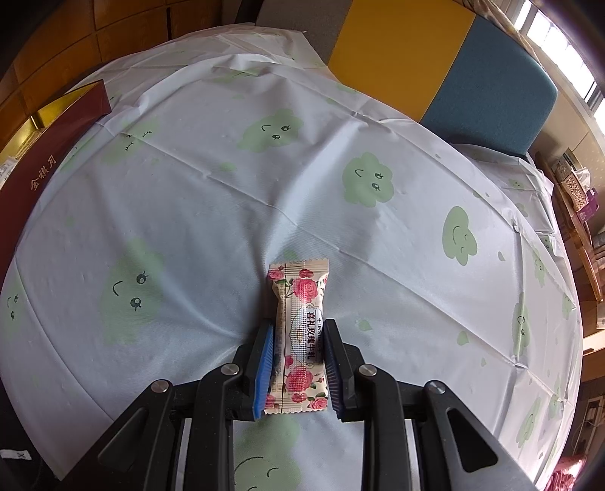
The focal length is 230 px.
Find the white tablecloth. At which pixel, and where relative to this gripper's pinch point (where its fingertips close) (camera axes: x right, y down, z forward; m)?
(303, 181), offset (0.003, -0.096, 0.030)

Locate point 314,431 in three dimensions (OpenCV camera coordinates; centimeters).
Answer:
(0.9, 8.8, 9.8)

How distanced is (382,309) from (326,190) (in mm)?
90

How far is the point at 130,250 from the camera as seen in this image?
11.8 centimetres

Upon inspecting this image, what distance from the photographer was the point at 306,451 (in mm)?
92

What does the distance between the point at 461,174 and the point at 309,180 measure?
0.646 feet

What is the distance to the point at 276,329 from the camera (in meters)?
0.11

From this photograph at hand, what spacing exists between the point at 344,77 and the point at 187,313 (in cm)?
84.5

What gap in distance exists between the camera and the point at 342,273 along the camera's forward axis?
137 mm

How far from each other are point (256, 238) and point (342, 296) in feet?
0.20

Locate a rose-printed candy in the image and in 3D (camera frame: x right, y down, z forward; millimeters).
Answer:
[301,332], at (2, 33, 109)

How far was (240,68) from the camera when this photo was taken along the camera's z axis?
22.5 centimetres

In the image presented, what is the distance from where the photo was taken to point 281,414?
0.10 metres

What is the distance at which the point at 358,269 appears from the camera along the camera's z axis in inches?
5.51

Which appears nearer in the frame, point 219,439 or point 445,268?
point 219,439

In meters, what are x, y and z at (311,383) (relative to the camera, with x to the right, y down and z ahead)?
(0.007, 0.058, 0.102)

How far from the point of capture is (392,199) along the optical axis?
169 mm

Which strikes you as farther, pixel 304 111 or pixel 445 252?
pixel 304 111

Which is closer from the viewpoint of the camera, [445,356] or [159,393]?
[159,393]
